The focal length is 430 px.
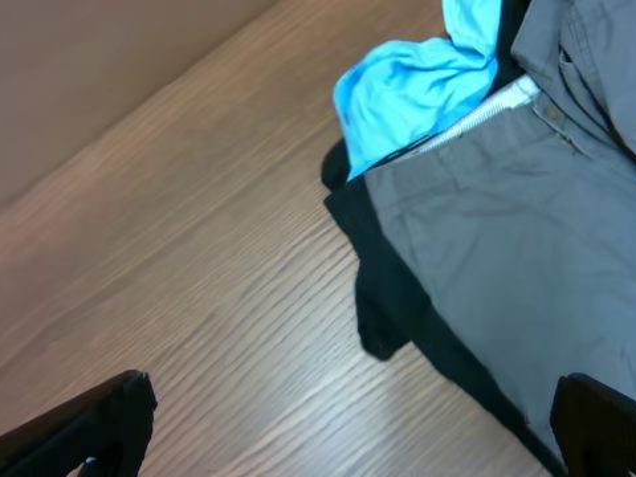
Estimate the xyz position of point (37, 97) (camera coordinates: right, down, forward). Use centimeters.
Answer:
(-27.6, -14.0, 44.6)

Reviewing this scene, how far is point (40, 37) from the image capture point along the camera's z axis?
1.334 feet

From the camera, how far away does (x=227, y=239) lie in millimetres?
451

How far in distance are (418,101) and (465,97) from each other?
0.048 metres

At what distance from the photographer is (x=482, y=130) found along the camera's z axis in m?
0.383

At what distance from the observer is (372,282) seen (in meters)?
0.389

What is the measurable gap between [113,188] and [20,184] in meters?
0.107

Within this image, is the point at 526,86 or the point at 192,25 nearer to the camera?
the point at 526,86

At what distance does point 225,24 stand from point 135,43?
0.106 meters

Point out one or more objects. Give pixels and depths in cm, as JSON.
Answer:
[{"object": "waistband button", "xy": [553, 113], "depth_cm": 37.7}, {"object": "bright blue cloth", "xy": [410, 86], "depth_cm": 42.9}, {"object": "black garment", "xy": [390, 292], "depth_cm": 37.7}, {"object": "grey shorts", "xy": [595, 225], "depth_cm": 34.3}]

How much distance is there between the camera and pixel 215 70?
50.9cm

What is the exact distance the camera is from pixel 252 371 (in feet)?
1.350

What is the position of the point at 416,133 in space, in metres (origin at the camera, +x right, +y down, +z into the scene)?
(0.099, -0.105, 0.420)

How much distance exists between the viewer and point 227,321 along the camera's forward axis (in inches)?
16.86

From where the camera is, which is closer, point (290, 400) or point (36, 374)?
point (290, 400)

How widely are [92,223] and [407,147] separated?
1.139 feet

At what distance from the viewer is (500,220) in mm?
359

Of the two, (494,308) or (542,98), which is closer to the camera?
(494,308)
